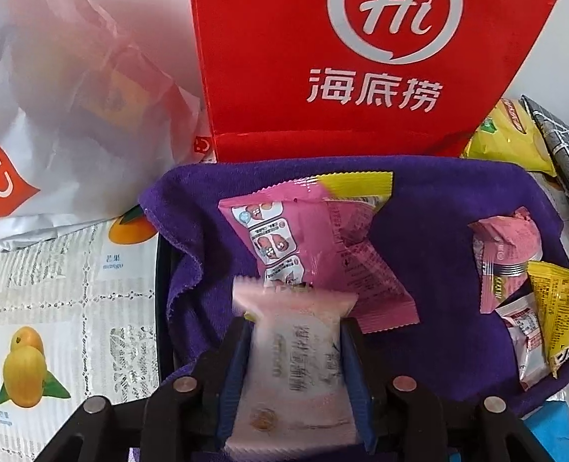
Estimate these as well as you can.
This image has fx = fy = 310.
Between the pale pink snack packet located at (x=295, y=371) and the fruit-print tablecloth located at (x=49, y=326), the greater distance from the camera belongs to the fruit-print tablecloth.
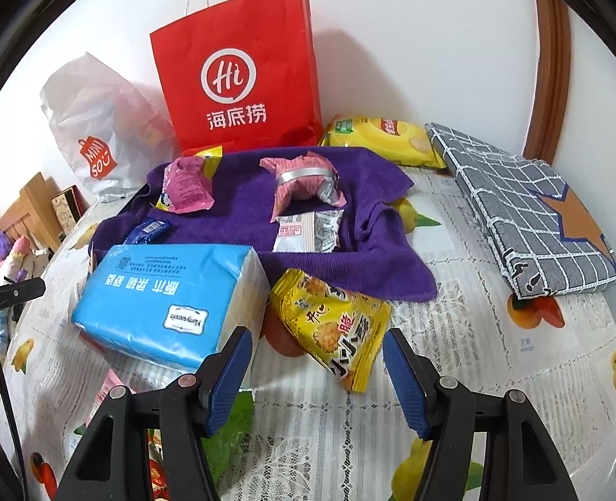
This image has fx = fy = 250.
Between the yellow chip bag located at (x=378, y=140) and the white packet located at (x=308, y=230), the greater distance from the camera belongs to the yellow chip bag.
